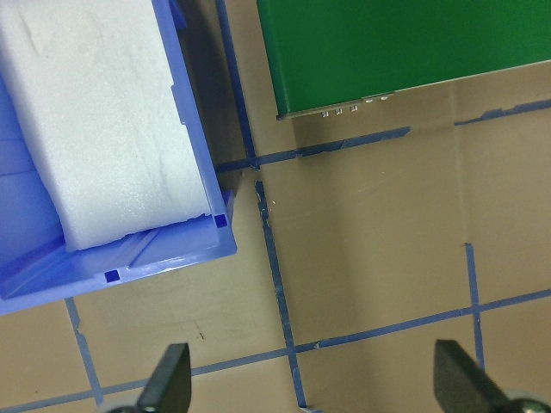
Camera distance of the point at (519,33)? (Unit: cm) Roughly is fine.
37 cm.

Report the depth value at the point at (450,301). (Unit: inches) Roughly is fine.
20 in.

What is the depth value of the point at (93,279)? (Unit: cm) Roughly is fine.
32 cm.

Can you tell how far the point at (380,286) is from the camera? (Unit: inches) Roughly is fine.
19 in.

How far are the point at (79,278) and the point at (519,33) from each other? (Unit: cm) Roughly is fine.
45 cm.

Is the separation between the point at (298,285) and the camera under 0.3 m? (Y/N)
N.

